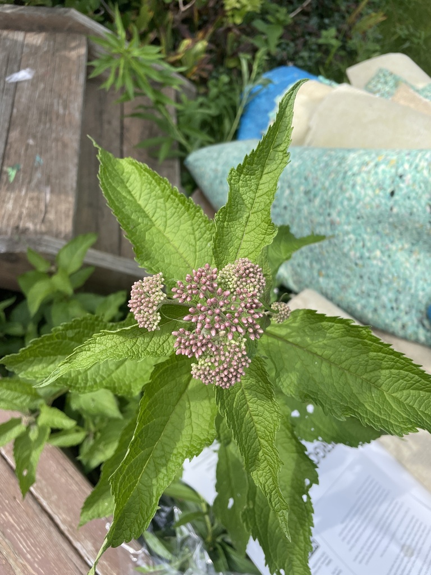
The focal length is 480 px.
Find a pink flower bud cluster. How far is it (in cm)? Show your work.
Location: (220, 319)
Edge pixels: (210, 382), (230, 264)
Apparent size = √((230 − 210)² + (382 − 264)²) = 120 px
Physical size ≈ 6.2 cm
Depth = focal length × physical size ÷ apparent size = 480 × 6.2 ÷ 120 = 24.8 cm
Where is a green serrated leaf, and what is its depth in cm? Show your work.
Location: (161, 445)
Edge pixels: (116, 545), (190, 362)
Apparent size = √((190 − 116)² + (545 − 362)²) = 197 px
Physical size ≈ 10.3 cm
Depth = focal length × physical size ÷ apparent size = 480 × 10.3 ÷ 197 = 25.1 cm
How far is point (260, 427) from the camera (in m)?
0.248
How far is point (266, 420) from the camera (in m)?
0.250
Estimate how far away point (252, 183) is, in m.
0.257
